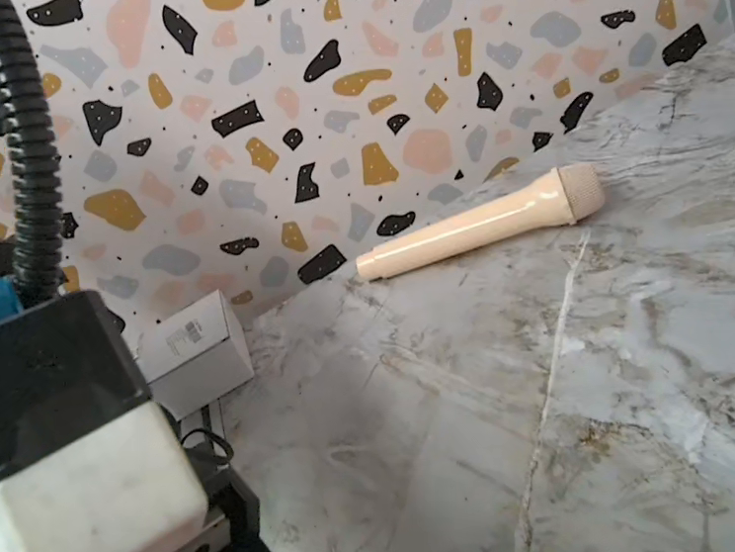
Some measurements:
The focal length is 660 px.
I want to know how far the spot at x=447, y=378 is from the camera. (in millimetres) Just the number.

534

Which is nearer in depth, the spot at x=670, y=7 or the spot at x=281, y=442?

spot at x=281, y=442

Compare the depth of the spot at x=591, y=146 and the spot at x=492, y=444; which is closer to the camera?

spot at x=492, y=444

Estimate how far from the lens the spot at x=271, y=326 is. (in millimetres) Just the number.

687

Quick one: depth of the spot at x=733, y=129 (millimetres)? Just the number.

619

